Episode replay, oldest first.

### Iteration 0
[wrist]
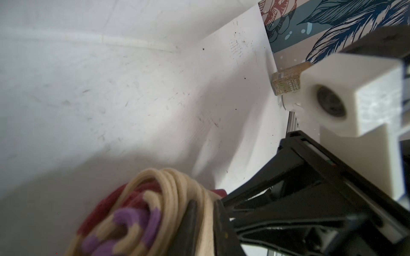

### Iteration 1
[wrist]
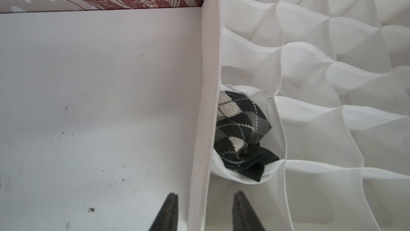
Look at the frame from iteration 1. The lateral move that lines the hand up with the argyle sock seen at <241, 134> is 0.04m right.
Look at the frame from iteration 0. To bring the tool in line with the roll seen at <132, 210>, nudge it left.
